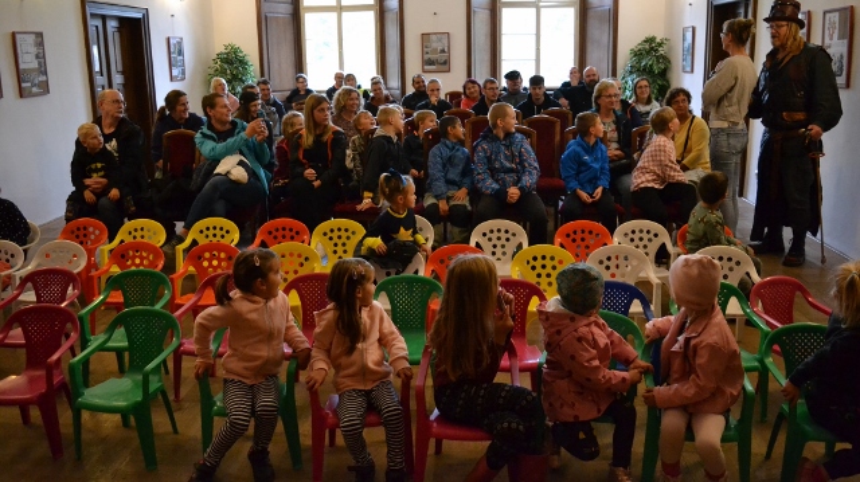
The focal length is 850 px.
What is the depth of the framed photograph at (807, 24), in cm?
718.4
